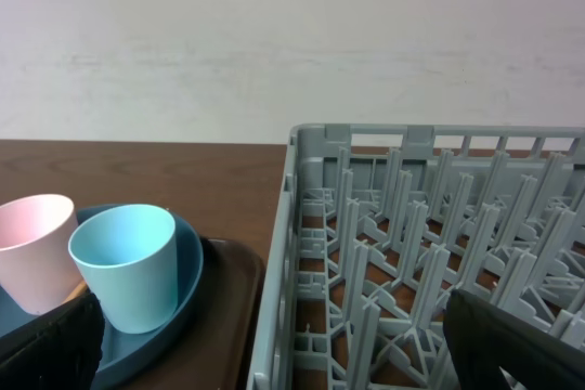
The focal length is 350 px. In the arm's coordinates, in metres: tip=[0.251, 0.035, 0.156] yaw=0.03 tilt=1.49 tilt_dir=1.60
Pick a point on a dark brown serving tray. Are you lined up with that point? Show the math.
Dark brown serving tray: at (205, 361)
Spot straight below the gripper: below the image
Offset right in the image: about -0.055 m
Offset up in the image: about 0.103 m
Image right, in the arm's axes = (cos(yaw), sin(yaw)) = (cos(0.03), sin(0.03)) = (1.000, 0.030)
Image up, in the arm's axes = (-sin(yaw), cos(yaw)) = (-0.030, 1.000)
Move = offset right * image right + offset up * image up = -0.055 * (1.000, 0.030) + 0.103 * (-0.030, 1.000) = (-0.058, 0.101) m
New position = tip + move = (0.251, 0.035) + (-0.058, 0.101) = (0.193, 0.136) m
Length of the move = sqrt((-0.058)^2 + 0.101^2) = 0.116 m
Lined up (within 0.02 m)? 0.116 >= 0.02, so no
